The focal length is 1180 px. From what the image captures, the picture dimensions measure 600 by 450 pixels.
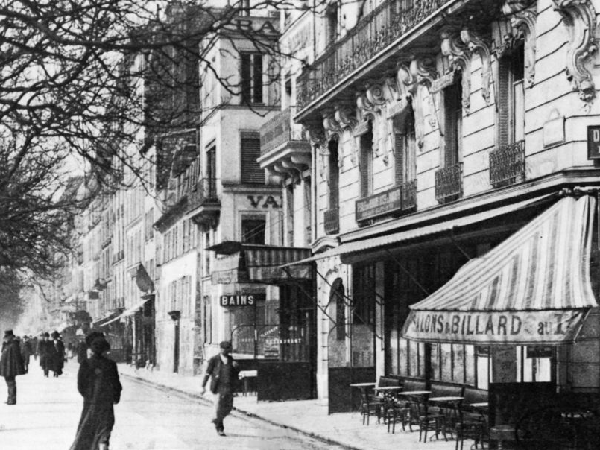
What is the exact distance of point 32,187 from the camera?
3048 cm

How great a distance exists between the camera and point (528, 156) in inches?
698

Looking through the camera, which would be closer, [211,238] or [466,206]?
[466,206]

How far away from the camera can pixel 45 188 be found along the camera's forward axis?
32942mm

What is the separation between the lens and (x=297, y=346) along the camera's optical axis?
33.4 meters

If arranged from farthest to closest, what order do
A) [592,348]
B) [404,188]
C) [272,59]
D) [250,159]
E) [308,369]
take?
[250,159] > [308,369] > [404,188] > [592,348] > [272,59]

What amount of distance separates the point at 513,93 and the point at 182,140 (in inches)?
1397

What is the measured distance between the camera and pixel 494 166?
18871 mm

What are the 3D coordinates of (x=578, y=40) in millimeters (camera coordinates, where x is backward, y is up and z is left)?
(-16277, 2531, -3814)

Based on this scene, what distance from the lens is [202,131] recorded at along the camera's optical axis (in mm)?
49140

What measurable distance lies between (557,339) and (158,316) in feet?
159

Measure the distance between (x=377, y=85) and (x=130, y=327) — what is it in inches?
2015

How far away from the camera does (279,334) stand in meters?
34.5

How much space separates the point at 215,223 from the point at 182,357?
809 cm

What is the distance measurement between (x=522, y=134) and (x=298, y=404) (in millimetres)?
12107

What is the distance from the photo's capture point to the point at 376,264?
26326 mm

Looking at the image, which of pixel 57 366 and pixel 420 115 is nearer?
pixel 420 115

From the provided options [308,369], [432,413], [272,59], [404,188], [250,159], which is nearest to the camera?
[272,59]

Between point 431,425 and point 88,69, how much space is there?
26.7 ft

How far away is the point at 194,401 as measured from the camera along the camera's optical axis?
32.0 meters

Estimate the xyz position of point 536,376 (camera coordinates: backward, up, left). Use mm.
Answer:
(-17834, -2282, -3554)

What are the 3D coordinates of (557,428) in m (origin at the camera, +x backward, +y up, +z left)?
(-14.75, -2.54, -3.20)

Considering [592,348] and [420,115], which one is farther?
[420,115]
